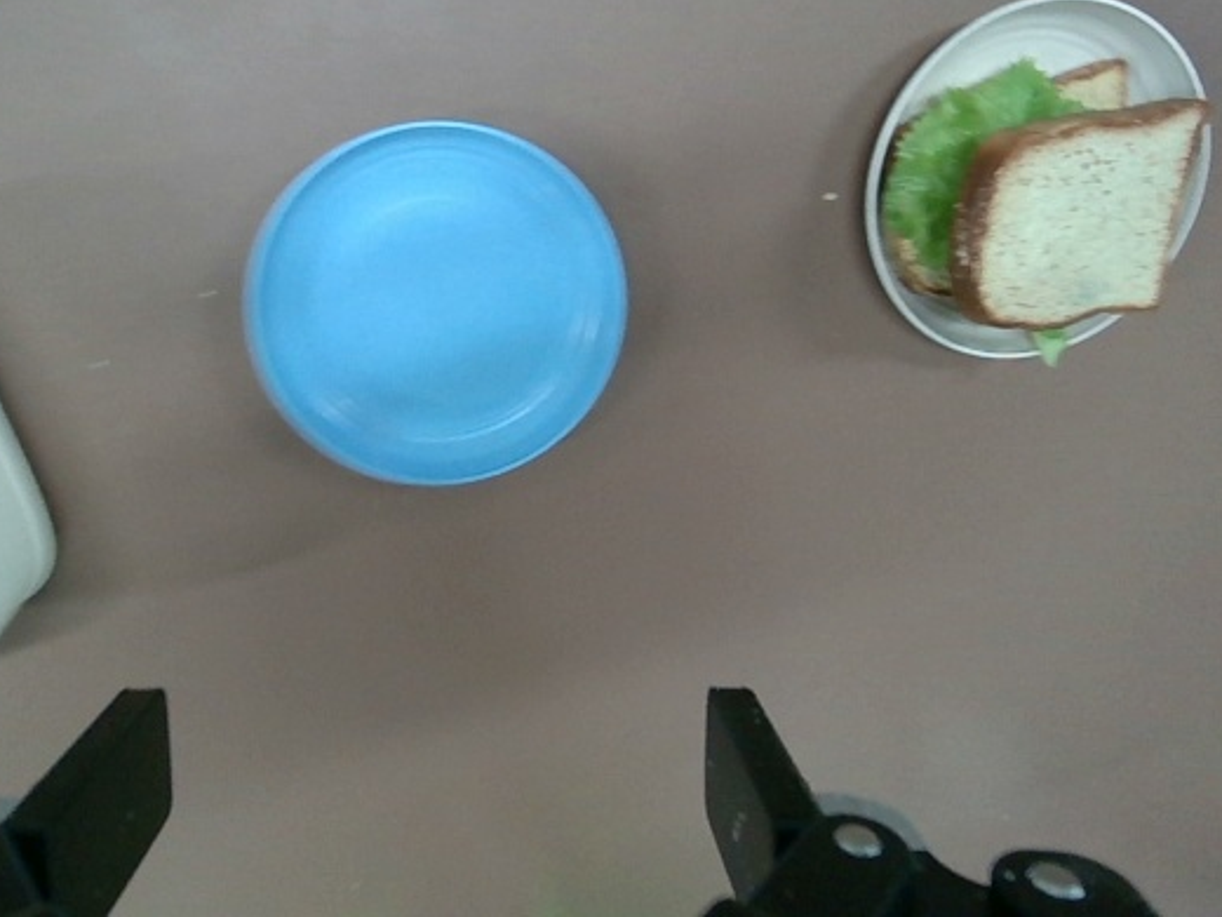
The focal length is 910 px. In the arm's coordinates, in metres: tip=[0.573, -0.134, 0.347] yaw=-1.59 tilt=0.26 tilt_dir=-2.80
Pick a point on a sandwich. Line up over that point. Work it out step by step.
Sandwich: at (1065, 210)
Spot straight below the gripper: (415, 267)
Offset right in the picture ~ 0.331 m
Offset up in the picture ~ 0.027 m
Picture right, in the arm's axes = (cos(yaw), sin(yaw)) = (cos(-1.59), sin(-1.59)) = (-0.019, -1.000)
Picture up, in the arm's axes = (-sin(yaw), cos(yaw)) = (1.000, -0.019)
Move = offset right * picture right + offset up * picture up = 0.331 * (-0.019, -1.000) + 0.027 * (1.000, -0.019) = (0.021, -0.332) m
Goal = tip + move = (0.573, -0.134) + (0.021, -0.332) = (0.594, -0.466) m
Distance to move = sqrt(0.021**2 + (-0.332)**2) = 0.333 m
Lined up before the move (within 0.02 m)? 0.333 >= 0.02, so no
